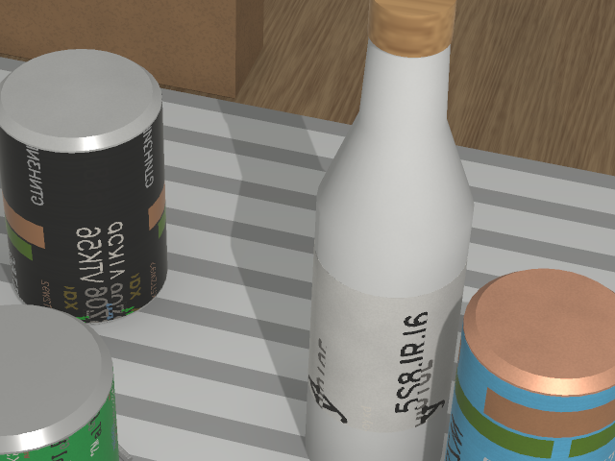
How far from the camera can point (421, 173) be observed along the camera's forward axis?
0.59 metres

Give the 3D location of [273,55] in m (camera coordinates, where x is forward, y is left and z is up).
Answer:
(2.347, 0.049, 0.253)

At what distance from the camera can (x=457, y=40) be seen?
7.844 feet

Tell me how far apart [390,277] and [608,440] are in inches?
3.95

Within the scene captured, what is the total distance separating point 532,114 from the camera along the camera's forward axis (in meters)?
2.26

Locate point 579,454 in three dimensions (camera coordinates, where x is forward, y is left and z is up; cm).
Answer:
(59.5, -10.0, -8.2)

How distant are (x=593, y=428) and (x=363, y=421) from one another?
0.11 metres

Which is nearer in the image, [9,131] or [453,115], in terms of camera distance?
[9,131]

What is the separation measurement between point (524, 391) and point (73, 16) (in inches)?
69.03

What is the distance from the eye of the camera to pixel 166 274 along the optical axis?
2.554 feet

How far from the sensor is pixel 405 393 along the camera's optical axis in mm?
646

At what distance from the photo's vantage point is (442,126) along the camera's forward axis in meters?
0.59

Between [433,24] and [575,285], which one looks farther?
[575,285]

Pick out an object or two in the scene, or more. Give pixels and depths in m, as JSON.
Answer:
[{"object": "bottle", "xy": [390, 252], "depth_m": 0.596}]

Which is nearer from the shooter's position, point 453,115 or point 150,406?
point 150,406

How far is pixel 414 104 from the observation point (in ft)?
1.87

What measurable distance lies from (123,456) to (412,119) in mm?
215

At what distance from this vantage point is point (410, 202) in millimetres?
589
